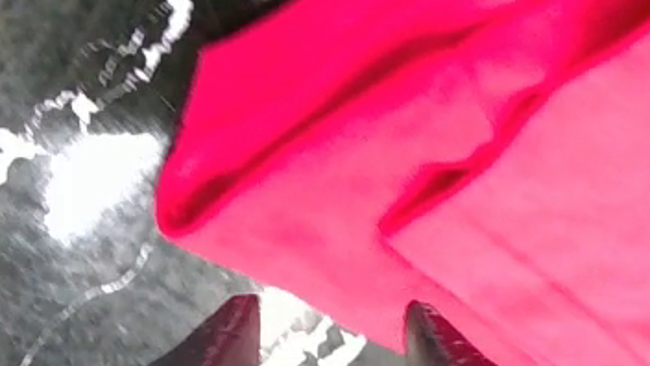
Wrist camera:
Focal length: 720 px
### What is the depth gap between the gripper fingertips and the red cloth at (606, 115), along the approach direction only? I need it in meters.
Around 0.070 meters.

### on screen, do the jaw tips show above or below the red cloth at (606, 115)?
Below.

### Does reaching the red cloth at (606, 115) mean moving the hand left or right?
Right.

